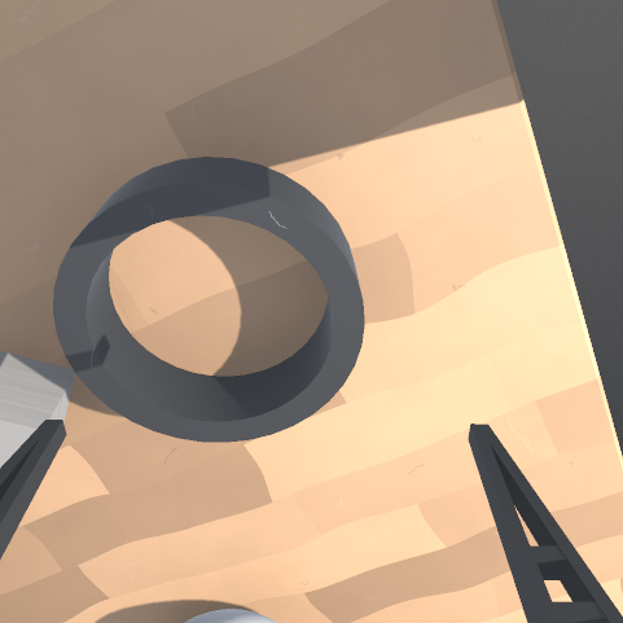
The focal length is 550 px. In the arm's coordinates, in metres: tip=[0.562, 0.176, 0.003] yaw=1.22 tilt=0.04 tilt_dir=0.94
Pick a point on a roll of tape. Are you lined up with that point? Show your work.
Roll of tape: pixel (179, 389)
Where the gripper would land: (275, 246)
Offset right in the image: about -0.036 m
Offset up in the image: about -0.051 m
Image right, in the arm's axes = (cos(yaw), sin(yaw)) = (cos(1.22), sin(1.22)) = (0.344, 0.939)
Image up, in the arm's axes = (-sin(yaw), cos(yaw)) = (-0.939, 0.344)
Move = offset right * image right + offset up * image up = -0.036 * (0.344, 0.939) + (-0.051) * (-0.939, 0.344) = (0.036, -0.051) m
New position = tip + move = (0.562, 0.176) + (0.036, -0.051) = (0.598, 0.125) m
Distance to move = sqrt(0.036^2 + (-0.051)^2) = 0.062 m
Lined up (within 0.02 m)? 0.062 >= 0.02, so no
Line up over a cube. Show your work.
Cube: pixel (0, 412)
Where the gripper would land: (275, 246)
Offset right in the image: about -0.090 m
Offset up in the image: about -0.046 m
Image right, in the arm's axes = (cos(yaw), sin(yaw)) = (cos(1.22), sin(1.22)) = (0.344, 0.939)
Image up, in the arm's axes = (-sin(yaw), cos(yaw)) = (-0.939, 0.344)
Move = offset right * image right + offset up * image up = -0.090 * (0.344, 0.939) + (-0.046) * (-0.939, 0.344) = (0.012, -0.100) m
New position = tip + move = (0.562, 0.176) + (0.012, -0.100) = (0.574, 0.076) m
Distance to move = sqrt(0.012^2 + (-0.100)^2) = 0.101 m
Lined up to begin with (within 0.02 m)? 0.101 >= 0.02, so no
